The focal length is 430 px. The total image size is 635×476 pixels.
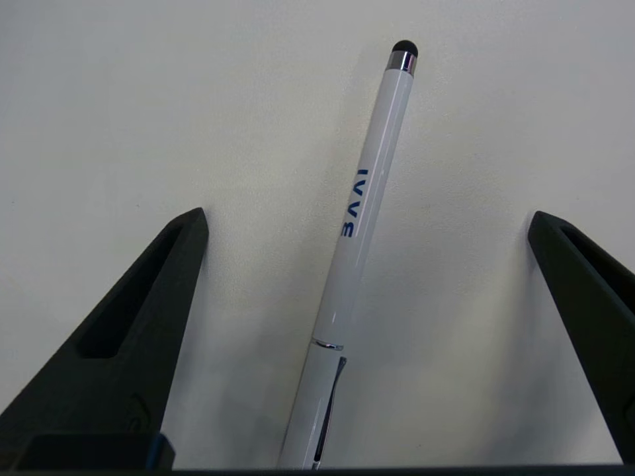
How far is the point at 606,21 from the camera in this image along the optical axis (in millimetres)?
133

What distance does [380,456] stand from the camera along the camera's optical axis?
0.408 ft

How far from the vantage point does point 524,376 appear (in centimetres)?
12.5

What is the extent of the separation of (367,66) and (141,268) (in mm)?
90

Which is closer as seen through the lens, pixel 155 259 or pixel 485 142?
pixel 155 259

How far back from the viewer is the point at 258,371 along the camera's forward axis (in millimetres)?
127

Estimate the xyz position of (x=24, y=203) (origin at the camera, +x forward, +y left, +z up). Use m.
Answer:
(0.132, 0.087, 0.010)

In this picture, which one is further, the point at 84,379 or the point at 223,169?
the point at 223,169

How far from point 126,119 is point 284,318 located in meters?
0.078

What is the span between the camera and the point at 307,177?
0.131 meters

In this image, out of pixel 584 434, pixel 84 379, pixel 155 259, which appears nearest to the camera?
pixel 84 379

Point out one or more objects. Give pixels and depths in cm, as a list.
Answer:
- pen (369, 198): 12.7 cm

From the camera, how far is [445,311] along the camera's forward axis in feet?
0.417

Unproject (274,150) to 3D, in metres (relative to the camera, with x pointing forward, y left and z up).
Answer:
(0.132, 0.013, 0.027)

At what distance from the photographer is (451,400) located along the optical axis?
0.411ft

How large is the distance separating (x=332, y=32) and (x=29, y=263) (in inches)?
4.55

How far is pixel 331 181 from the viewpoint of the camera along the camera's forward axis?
13.1cm

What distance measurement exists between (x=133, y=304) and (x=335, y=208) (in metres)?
0.063
